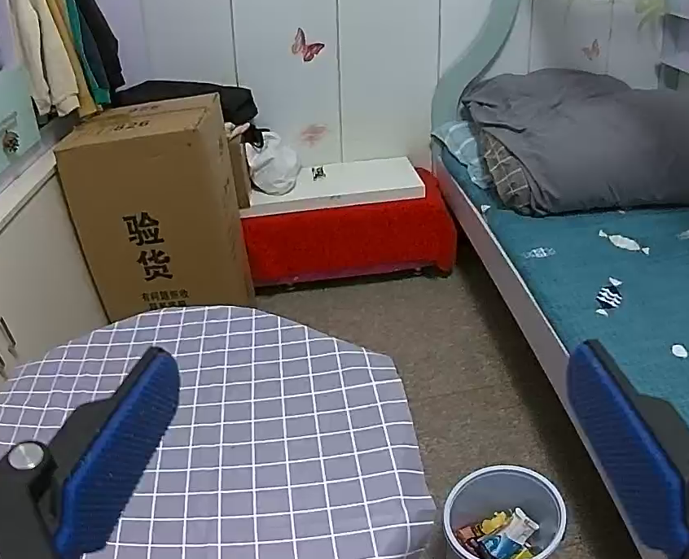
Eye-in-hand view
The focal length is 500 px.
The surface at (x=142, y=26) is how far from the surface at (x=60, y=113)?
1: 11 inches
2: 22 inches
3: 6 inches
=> 2
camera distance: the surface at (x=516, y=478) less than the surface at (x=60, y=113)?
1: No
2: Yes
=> 2
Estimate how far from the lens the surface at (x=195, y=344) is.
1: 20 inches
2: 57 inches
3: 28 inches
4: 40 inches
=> 3
